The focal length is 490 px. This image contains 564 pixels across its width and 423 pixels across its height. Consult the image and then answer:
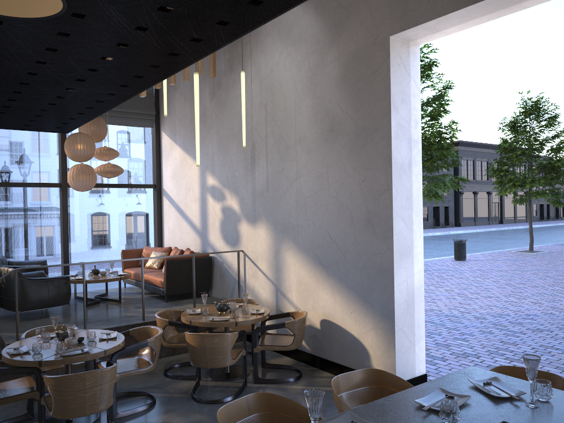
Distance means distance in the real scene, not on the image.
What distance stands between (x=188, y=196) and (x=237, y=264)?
7.00 feet

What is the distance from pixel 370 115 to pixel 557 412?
3764 millimetres

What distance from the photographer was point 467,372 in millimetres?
2727

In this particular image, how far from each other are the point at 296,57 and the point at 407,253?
9.71 ft

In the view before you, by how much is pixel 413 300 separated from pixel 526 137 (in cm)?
1736

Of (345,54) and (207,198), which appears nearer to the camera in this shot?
(345,54)

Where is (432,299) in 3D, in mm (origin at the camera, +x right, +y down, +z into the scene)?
(3304, 1946, 10751)

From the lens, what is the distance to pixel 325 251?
6030 mm

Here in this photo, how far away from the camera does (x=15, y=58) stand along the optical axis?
0.84 m

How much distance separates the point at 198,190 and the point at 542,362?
5.95 m

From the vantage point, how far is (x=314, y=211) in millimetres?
6177

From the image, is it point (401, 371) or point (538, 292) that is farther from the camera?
point (538, 292)

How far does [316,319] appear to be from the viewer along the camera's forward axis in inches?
244

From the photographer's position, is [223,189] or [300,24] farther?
[223,189]

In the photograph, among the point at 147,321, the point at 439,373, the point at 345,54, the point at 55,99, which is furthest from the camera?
the point at 147,321

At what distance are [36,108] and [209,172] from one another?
7.21m

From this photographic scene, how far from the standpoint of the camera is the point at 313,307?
6243 millimetres

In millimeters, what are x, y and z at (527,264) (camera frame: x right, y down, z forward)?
(8399, 1801, 16719)

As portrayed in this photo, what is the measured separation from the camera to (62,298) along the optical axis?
23.0 feet

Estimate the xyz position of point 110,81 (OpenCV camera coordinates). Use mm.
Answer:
(-350, -266, 1001)

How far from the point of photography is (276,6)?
2.12ft

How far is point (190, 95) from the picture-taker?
8912mm

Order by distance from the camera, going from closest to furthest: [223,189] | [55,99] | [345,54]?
[55,99] → [345,54] → [223,189]
